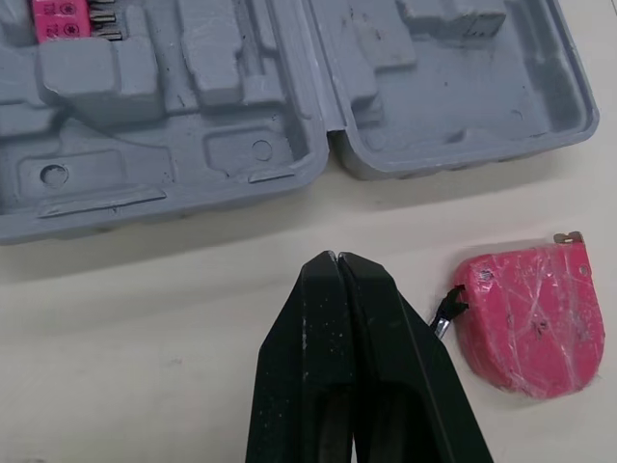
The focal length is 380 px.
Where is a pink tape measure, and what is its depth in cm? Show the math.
Position in the image: (530, 323)
Opposite edges: (512, 251), (546, 398)
Span in pixels = √((546 - 512)² + (398 - 251)²) = 151 px
Actual span ≈ 5.7 cm
Distance from the camera = focal length · actual span / span in pixels = 380 · 5.7 / 151 = 14.3 cm
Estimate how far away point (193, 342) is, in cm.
12.5
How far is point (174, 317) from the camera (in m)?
0.124
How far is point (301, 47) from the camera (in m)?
0.137
